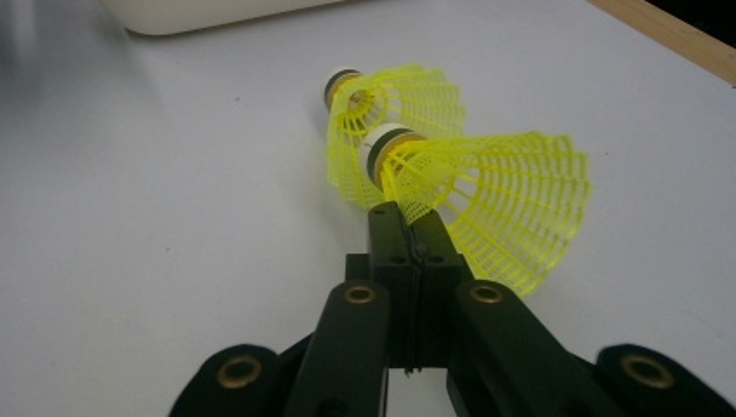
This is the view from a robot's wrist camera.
depth reading for the spot at pixel (x=554, y=108): 9.0 inches
distance from camera to the spot at pixel (x=275, y=327): 5.6 inches
the spot at pixel (x=188, y=310) z-depth: 5.7 inches
greater camera distance (the spot at pixel (x=658, y=193), the spot at pixel (x=254, y=26)): the spot at pixel (x=254, y=26)
